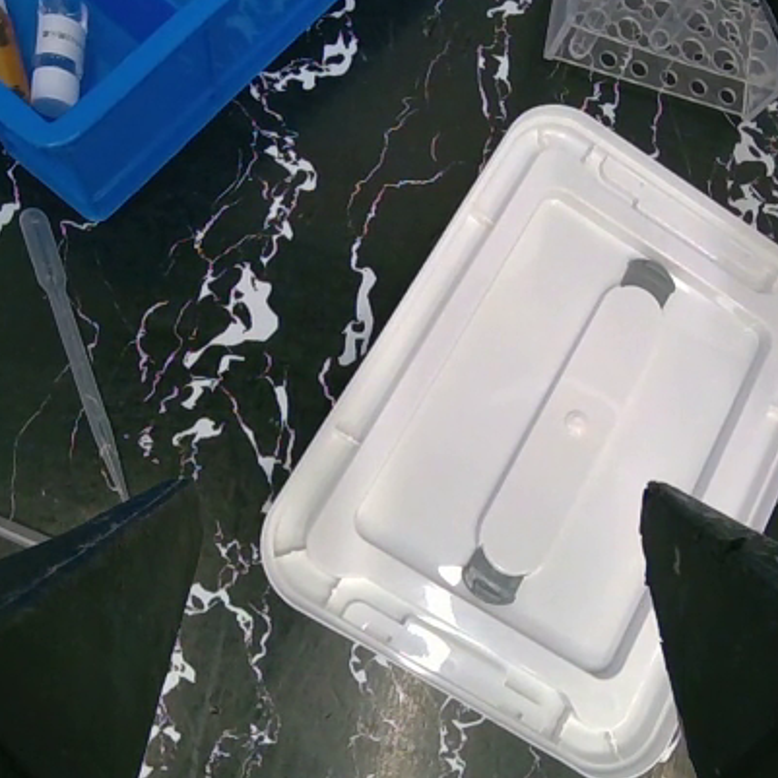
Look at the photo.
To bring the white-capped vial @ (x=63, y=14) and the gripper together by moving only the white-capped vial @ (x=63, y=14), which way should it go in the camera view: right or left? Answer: right
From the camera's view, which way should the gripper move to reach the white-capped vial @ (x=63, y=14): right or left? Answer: left
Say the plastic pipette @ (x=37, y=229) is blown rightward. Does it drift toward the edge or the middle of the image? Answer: the middle
